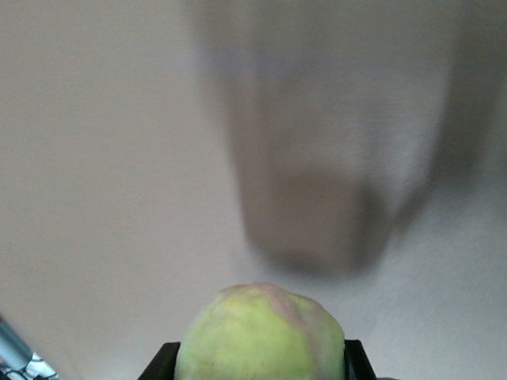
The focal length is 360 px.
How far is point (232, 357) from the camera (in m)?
0.120
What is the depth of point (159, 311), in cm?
28.3
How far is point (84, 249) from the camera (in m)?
0.258
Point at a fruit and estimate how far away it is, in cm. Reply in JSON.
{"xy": [260, 364], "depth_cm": 11.8}
